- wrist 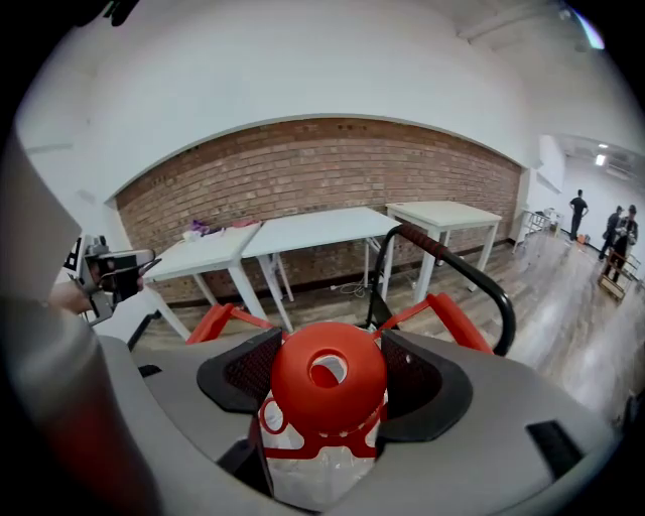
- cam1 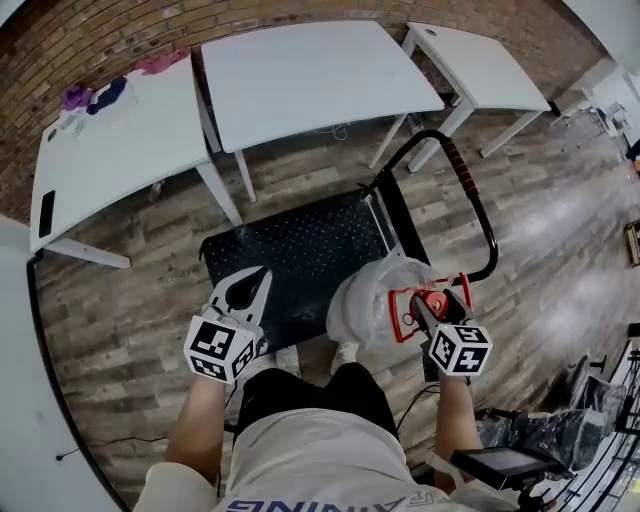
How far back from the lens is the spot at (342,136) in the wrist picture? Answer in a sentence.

It's about 926 millimeters away.

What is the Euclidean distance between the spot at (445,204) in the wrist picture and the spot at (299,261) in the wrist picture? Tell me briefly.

Approximately 1428 millimeters.

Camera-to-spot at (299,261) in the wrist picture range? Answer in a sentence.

The spot at (299,261) in the wrist picture sits about 1335 millimeters away.

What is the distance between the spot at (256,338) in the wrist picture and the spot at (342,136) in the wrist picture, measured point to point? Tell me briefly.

Close to 1263 millimeters.

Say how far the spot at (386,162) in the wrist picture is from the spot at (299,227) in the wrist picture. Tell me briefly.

Around 873 millimeters.

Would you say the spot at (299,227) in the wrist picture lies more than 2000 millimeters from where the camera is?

No.

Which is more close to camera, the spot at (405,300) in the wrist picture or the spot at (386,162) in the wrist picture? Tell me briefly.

Closer: the spot at (386,162) in the wrist picture

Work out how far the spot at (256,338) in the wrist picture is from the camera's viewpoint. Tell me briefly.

70 millimeters.

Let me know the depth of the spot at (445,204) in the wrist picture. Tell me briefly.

Looks like 1146 millimeters.

